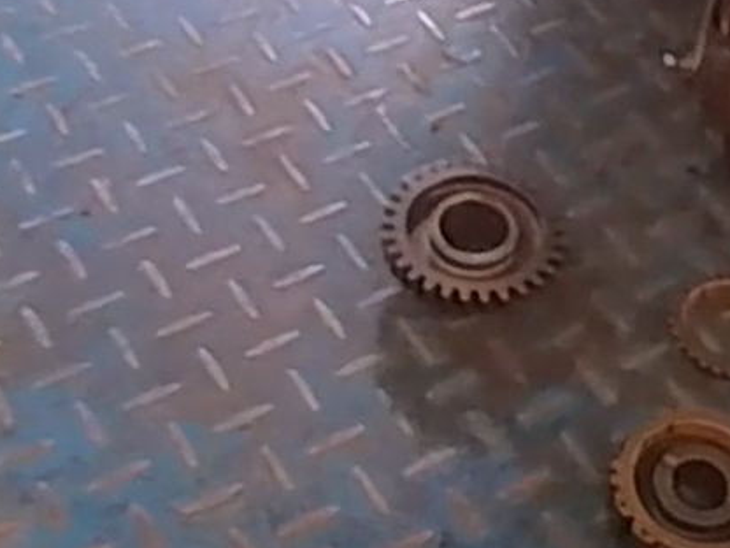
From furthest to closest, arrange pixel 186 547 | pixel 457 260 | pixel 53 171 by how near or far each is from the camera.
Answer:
pixel 53 171
pixel 457 260
pixel 186 547

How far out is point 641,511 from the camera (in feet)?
1.58

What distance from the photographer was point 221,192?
617mm

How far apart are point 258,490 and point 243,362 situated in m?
0.06

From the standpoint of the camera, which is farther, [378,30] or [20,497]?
[378,30]

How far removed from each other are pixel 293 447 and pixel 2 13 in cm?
31.8

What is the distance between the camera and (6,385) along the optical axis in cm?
55.2

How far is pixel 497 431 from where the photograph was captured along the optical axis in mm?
537

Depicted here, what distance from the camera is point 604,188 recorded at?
2.026ft

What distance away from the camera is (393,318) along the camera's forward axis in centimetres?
57.0

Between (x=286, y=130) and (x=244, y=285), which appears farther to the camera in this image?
(x=286, y=130)

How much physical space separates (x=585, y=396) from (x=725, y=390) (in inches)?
2.41

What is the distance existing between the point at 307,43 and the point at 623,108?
0.549 ft

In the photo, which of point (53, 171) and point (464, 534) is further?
point (53, 171)

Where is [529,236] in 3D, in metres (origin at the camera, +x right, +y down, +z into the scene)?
(0.072, -0.017, 0.565)

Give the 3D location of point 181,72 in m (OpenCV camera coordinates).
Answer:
(-0.094, -0.103, 0.672)

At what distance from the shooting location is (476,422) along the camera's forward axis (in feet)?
1.77

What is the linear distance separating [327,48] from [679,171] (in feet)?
0.63

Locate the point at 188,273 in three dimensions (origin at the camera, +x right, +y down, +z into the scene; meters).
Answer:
(-0.079, 0.000, 0.587)

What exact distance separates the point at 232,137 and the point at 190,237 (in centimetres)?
6.7

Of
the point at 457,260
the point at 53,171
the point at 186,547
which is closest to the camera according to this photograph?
the point at 186,547

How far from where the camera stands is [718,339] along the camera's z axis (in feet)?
1.83

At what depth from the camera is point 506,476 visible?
0.52 meters
